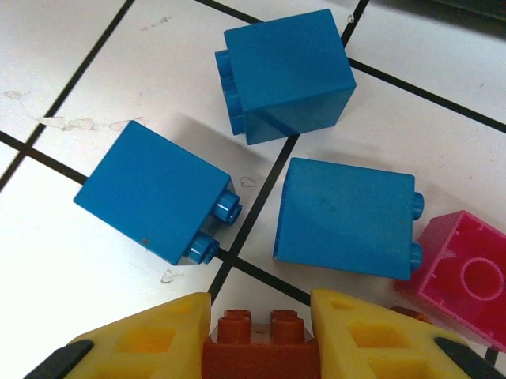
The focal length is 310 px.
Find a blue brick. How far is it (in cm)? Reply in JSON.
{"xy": [346, 216], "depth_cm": 9.2}
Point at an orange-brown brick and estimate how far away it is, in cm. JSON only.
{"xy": [241, 350], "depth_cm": 7.9}
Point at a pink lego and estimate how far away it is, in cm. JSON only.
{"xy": [459, 279], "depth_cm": 9.6}
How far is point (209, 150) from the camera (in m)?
0.131
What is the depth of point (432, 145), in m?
0.129
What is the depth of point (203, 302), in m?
0.082
